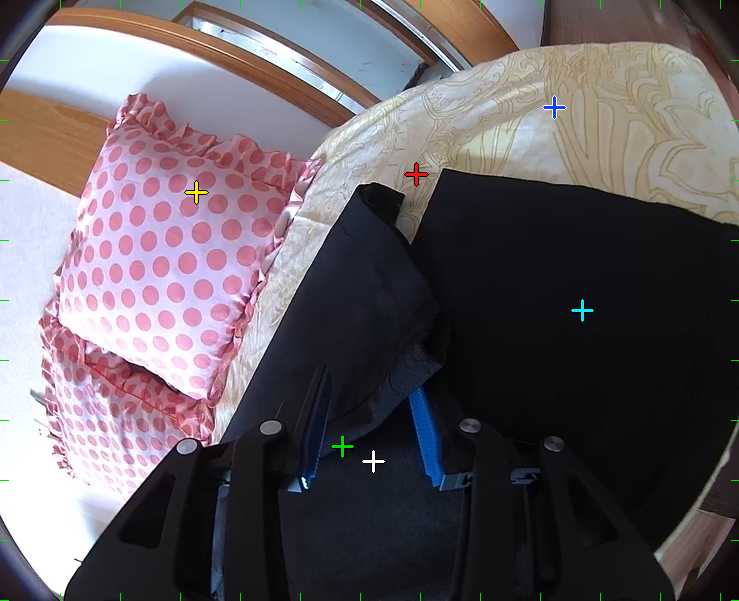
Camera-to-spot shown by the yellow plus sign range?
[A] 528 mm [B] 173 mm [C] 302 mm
C
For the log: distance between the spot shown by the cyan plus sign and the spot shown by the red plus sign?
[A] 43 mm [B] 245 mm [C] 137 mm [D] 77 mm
C
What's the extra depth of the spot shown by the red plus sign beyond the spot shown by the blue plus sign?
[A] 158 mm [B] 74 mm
B
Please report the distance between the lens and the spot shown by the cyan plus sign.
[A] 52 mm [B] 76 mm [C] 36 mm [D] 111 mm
B
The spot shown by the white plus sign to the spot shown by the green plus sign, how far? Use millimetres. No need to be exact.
20 mm
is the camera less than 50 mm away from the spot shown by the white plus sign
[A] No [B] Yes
A
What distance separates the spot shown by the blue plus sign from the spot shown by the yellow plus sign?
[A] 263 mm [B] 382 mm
B
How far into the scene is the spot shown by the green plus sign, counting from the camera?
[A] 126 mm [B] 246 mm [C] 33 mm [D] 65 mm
A
